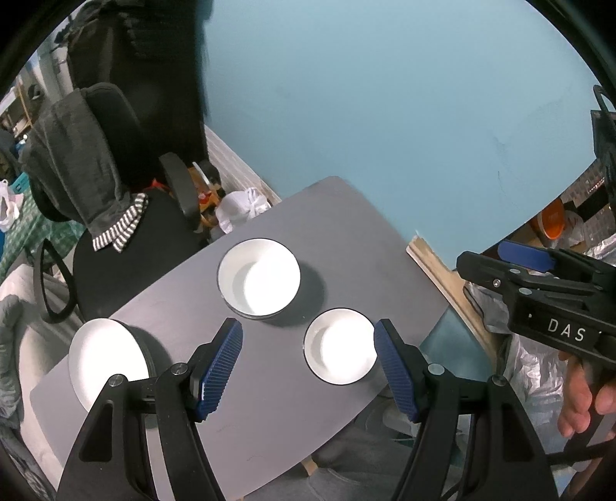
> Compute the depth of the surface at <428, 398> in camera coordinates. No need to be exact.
Roughly 6 cm.
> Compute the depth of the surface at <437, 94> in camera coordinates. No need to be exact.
Roughly 23 cm.
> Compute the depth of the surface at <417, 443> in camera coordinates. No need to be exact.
Roughly 5 cm.
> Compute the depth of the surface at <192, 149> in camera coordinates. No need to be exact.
Roughly 96 cm.
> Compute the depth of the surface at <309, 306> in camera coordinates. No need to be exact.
Roughly 38 cm.
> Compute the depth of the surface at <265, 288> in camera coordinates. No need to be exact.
Roughly 37 cm.
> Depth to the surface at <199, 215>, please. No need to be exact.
Roughly 50 cm.
